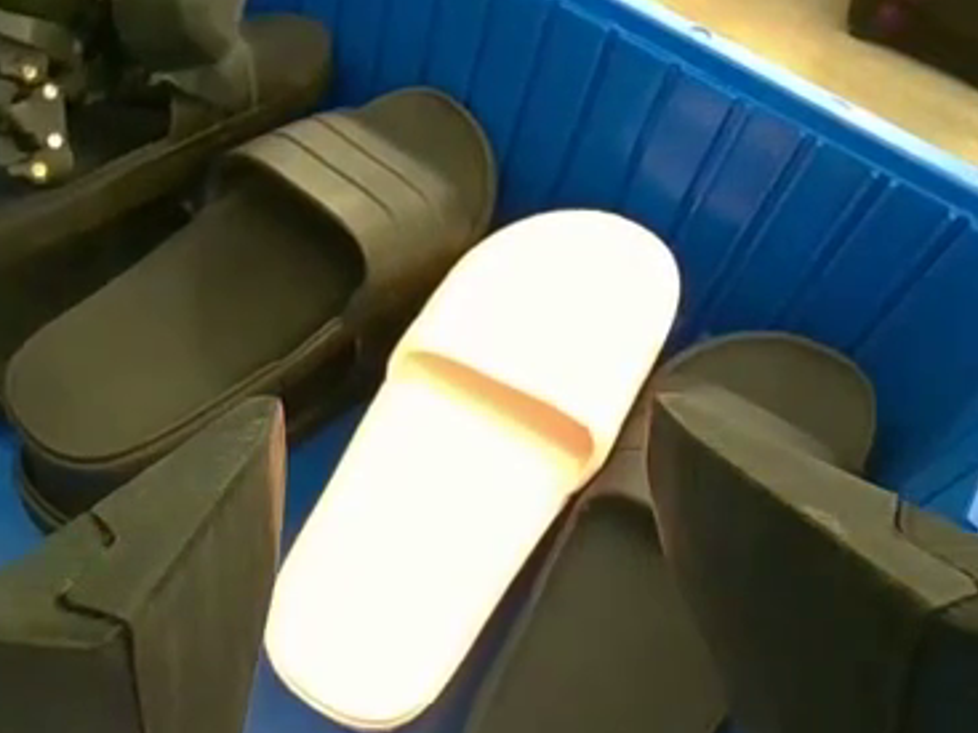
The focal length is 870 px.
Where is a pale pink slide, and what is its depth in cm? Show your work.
Location: (528, 350)
Edge pixels: (369, 412), (558, 510)
Size in the image = √((558 − 369)² + (510 − 412)²) = 213 px
Real size ≈ 8.7 cm
Depth = focal length × real size / size in the image = 870 × 8.7 / 213 = 35.5 cm
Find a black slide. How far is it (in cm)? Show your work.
Location: (275, 297)
Edge pixels: (36, 516), (465, 112)
Size in the image = √((465 − 36)² + (516 − 112)²) = 589 px
Real size ≈ 27.7 cm
Depth = focal length × real size / size in the image = 870 × 27.7 / 589 = 40.9 cm
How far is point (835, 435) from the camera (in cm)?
35.5
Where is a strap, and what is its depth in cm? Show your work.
Location: (393, 203)
Edge pixels: (302, 121), (426, 278)
Size in the image = √((426 − 302)² + (278 − 121)²) = 200 px
Real size ≈ 9.5 cm
Depth = focal length × real size / size in the image = 870 × 9.5 / 200 = 41.3 cm
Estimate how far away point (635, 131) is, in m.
0.405
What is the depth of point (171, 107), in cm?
40.3
